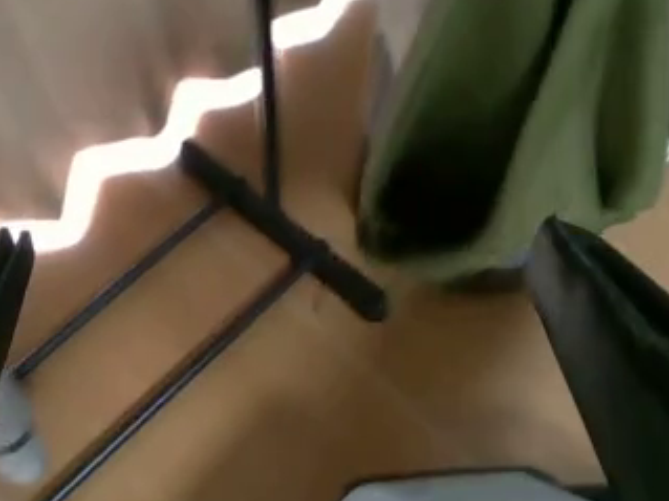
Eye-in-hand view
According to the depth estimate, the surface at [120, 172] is 0.941 m from the camera.
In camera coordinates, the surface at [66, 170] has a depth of 0.858 m.
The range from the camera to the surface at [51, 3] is 0.692 m.
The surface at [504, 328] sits 0.937 m from the camera.
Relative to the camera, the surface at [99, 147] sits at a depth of 0.890 m.
